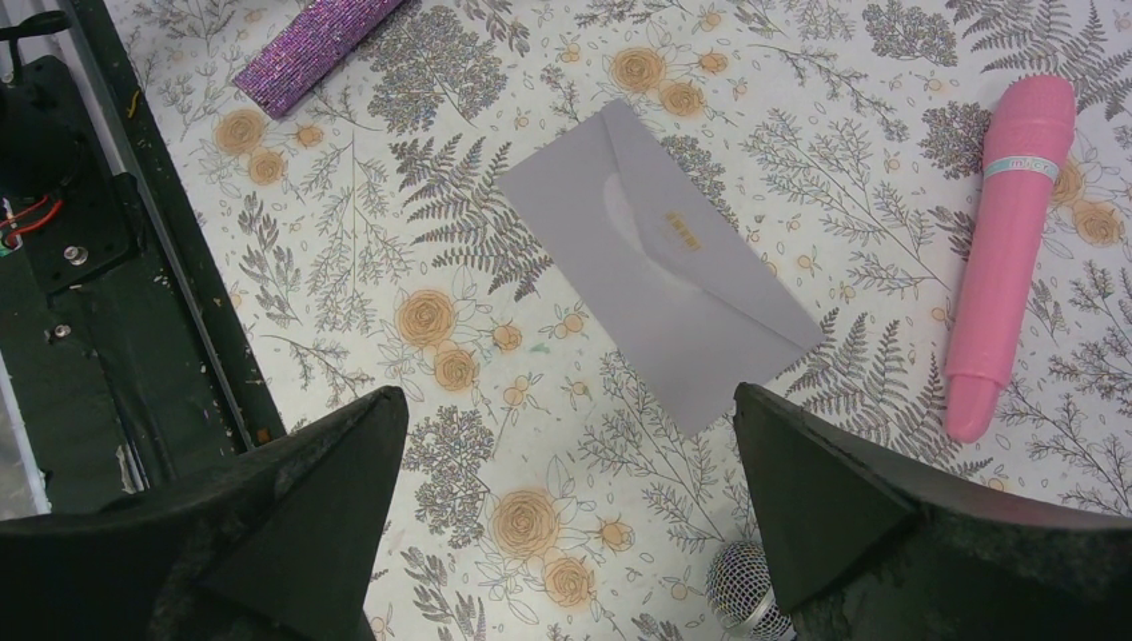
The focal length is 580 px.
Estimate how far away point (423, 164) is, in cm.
41.5
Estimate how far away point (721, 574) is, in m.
0.30
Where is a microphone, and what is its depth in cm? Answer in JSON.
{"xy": [1027, 140], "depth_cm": 34.6}
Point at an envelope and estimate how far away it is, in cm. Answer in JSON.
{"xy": [697, 313], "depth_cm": 37.2}
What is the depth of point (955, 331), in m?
0.34
